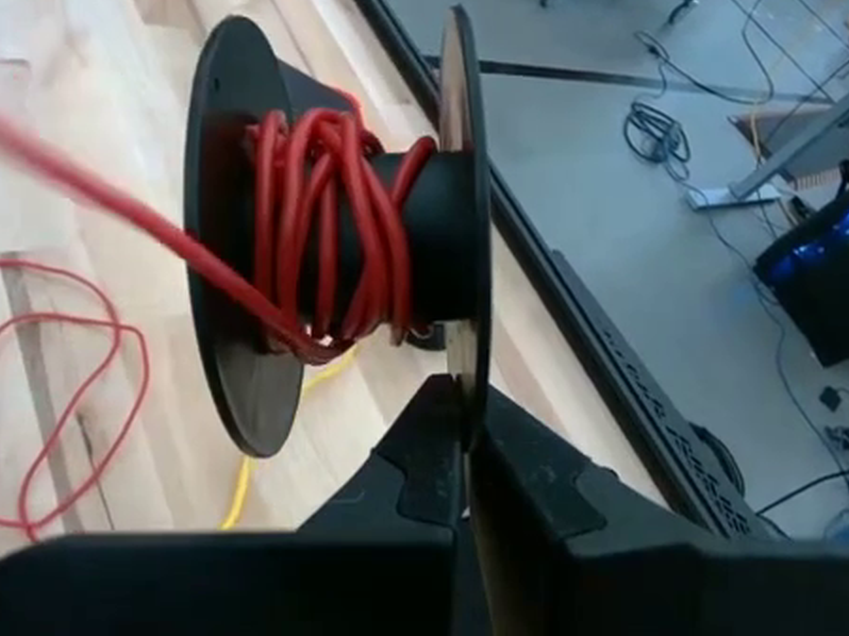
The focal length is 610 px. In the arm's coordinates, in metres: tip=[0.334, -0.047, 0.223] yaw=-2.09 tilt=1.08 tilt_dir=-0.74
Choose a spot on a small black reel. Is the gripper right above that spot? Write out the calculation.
Small black reel: pixel (446, 236)
Spot straight below the gripper: (241, 634)
Error right in the picture ≈ -0.014 m, after correcting for the viewing angle (in raw pixels, the point is right of the landing spot)
Error up in the picture ≈ 0.016 m
Picture right, in the arm's axes = (cos(yaw), sin(yaw)) = (cos(-2.09), sin(-2.09)) = (-0.496, -0.868)
Picture up, in the arm's axes = (-sin(yaw), cos(yaw)) = (0.868, -0.496)
Move = error right × picture right + error up × picture up = -0.014 × (-0.496, -0.868) + 0.016 × (0.868, -0.496) = (0.021, 0.004) m
Target = tip + move = (0.334, -0.047) + (0.021, 0.004) = (0.355, -0.043) m
Length of the move = √(0.021² + 0.004²) = 0.021 m
Lined up (within 0.02 m)? 0.021 ≥ 0.02, so no
